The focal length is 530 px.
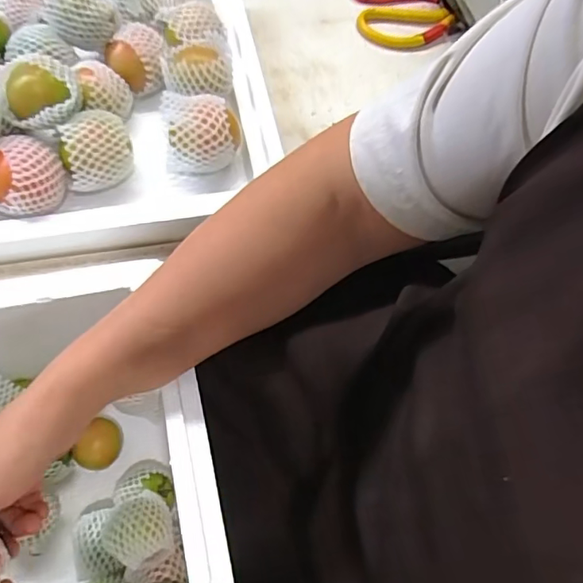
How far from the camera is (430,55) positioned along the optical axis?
1.966 ft

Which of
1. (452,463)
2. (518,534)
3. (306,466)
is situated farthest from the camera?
(306,466)

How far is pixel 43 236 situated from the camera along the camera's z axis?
1.313 ft

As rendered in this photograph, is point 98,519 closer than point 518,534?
No

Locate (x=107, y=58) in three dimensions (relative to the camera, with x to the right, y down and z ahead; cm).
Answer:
(-16.7, -21.0, 47.4)

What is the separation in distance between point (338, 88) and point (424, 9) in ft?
0.501

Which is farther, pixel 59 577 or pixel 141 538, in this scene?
pixel 59 577

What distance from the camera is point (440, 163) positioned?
0.291m

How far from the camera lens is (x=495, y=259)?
0.858ft

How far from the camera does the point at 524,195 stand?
0.252 m

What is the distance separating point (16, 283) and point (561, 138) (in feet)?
1.201

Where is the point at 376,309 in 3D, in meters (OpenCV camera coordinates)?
(0.079, 0.017, 0.510)

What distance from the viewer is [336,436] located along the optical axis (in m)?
0.487

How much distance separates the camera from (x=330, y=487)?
488 millimetres

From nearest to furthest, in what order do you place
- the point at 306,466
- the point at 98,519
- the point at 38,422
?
the point at 38,422 < the point at 98,519 < the point at 306,466

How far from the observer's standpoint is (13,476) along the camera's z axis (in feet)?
1.018

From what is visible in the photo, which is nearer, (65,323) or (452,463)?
(452,463)

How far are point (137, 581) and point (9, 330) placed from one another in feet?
0.785

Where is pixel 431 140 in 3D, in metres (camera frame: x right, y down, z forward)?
(0.073, -0.079, 0.290)

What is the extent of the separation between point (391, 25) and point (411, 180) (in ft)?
1.238

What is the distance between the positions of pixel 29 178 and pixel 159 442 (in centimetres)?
27.6

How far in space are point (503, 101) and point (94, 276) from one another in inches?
11.89

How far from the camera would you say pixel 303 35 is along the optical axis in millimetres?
588
